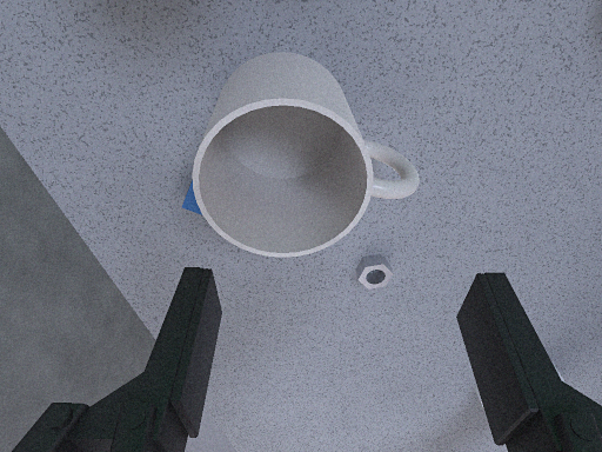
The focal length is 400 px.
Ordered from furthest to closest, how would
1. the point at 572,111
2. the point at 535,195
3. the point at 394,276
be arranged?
the point at 394,276 → the point at 535,195 → the point at 572,111

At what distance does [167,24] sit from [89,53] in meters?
0.051

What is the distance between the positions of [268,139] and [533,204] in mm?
213

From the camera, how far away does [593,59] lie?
9.83 inches

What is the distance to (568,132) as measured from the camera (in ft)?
0.911

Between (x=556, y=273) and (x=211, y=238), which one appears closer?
(x=211, y=238)

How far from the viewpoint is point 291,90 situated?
0.583 feet

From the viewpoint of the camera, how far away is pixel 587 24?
23.7 centimetres

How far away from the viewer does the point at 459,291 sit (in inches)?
14.36

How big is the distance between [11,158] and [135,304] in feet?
1.003

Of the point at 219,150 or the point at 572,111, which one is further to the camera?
the point at 572,111

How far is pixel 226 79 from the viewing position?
247 mm

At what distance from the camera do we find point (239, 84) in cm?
20.4

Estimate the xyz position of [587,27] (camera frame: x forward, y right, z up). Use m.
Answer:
(0.239, 0.172, 0.119)

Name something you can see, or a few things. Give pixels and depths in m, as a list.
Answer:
- nut (374,277): 0.343 m
- mug (288,160): 0.276 m

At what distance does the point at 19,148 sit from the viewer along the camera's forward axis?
0.267 m

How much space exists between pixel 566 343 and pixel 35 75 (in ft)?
1.706

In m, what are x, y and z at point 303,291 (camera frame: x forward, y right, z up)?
(0.356, 0.003, -0.059)
